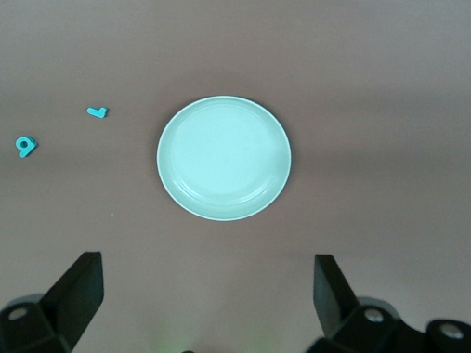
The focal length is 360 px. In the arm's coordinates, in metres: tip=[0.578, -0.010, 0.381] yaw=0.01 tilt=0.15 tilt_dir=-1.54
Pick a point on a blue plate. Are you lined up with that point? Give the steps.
Blue plate: pixel (224, 152)
Where the gripper would land: (224, 105)
Offset right in the picture ≈ -0.001 m
Offset up in the picture ≈ -0.075 m
Picture right, in the arm's axes = (cos(yaw), sin(yaw)) = (cos(0.01), sin(0.01)) = (1.000, 0.010)
Picture up, in the arm's axes = (-sin(yaw), cos(yaw)) = (-0.010, 1.000)
Move = offset right · picture right + offset up · picture up = -0.001 · (1.000, 0.010) + (-0.075) · (-0.010, 1.000) = (0.000, -0.075) m
New position = tip + move = (0.578, -0.010) + (0.000, -0.075) = (0.578, -0.085) m
Distance to move = √(0.000² + (-0.075)²) = 0.075 m
Lined up (within 0.02 m)? 0.075 ≥ 0.02, so no
